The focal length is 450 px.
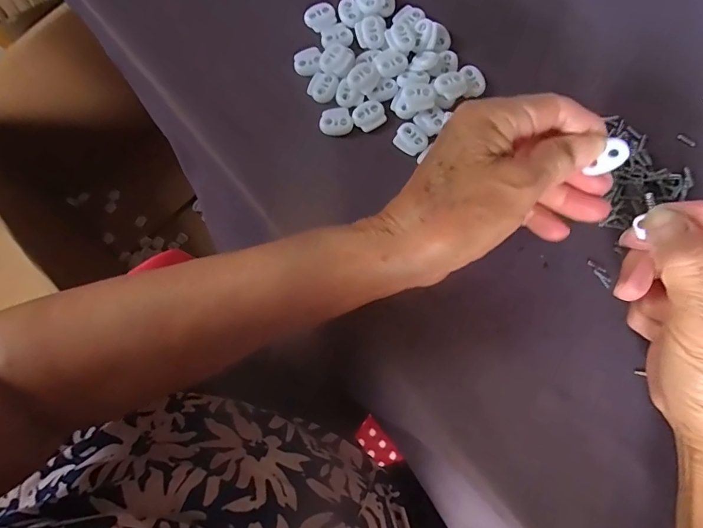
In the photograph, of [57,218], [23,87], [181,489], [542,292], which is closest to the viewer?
[181,489]

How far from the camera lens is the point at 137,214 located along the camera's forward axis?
0.861m

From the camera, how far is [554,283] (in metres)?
0.280

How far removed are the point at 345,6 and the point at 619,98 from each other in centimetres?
20.1

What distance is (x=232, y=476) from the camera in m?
0.270

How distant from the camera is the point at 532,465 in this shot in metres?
0.263

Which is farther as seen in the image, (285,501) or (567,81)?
(567,81)

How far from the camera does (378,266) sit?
7.87 inches

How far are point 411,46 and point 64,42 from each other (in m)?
0.590

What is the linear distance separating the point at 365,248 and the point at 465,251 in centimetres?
4.5

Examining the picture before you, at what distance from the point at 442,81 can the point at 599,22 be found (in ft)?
0.419

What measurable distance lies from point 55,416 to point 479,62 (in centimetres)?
33.5

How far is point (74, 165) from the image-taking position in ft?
2.645

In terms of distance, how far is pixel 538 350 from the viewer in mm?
276

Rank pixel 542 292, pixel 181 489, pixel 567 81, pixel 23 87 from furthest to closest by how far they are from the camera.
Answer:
pixel 23 87 → pixel 567 81 → pixel 542 292 → pixel 181 489

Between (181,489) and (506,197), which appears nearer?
(506,197)

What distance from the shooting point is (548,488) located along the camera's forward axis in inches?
10.20

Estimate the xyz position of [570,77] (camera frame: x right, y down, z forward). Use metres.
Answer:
(0.152, -0.130, 0.310)

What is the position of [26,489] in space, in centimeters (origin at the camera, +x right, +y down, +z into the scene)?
(-20.9, 14.5, 28.7)

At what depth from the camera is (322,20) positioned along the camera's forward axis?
31.9 cm

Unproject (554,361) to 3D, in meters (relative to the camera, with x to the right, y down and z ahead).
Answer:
(0.125, 0.060, 0.274)

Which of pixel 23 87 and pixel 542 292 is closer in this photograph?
pixel 542 292

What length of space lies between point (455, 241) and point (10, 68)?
72.6 centimetres
